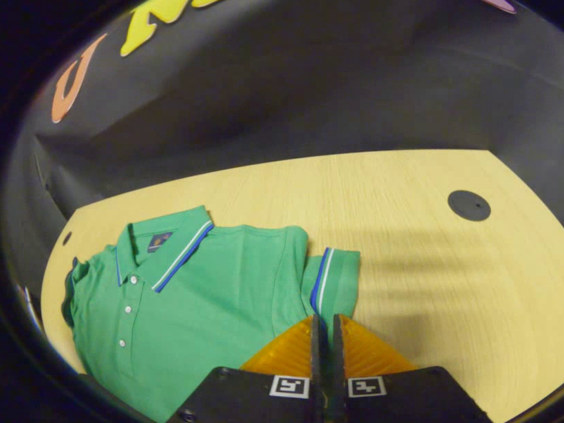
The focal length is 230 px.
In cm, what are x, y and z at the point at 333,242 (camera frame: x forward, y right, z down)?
(18.3, 4.4, 3.0)

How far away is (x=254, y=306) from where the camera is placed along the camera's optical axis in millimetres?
155

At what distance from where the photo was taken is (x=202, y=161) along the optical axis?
0.39 metres

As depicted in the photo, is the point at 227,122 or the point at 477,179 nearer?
the point at 477,179

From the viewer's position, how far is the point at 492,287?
0.10m

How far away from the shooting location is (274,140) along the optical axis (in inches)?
13.04

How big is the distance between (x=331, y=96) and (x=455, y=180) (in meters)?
0.21

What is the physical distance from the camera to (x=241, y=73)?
0.810ft

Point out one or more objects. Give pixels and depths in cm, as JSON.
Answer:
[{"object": "dark round disc", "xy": [469, 205], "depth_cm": 17.0}, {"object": "shirt", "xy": [189, 297], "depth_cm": 16.1}, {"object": "wooden table", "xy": [437, 277], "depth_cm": 13.0}, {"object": "collar", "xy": [165, 246], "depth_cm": 21.4}]

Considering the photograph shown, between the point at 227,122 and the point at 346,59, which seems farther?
the point at 227,122

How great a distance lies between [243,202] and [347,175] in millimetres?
129

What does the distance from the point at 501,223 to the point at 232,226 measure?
28.9cm

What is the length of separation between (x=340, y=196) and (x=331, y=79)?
0.18m

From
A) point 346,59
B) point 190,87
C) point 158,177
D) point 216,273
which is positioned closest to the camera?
point 216,273

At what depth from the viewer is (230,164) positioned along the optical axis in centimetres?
38.2

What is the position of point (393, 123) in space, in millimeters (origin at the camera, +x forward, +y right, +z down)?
(265, 153, -149)

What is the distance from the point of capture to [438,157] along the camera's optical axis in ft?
0.81

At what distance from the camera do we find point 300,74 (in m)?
0.24
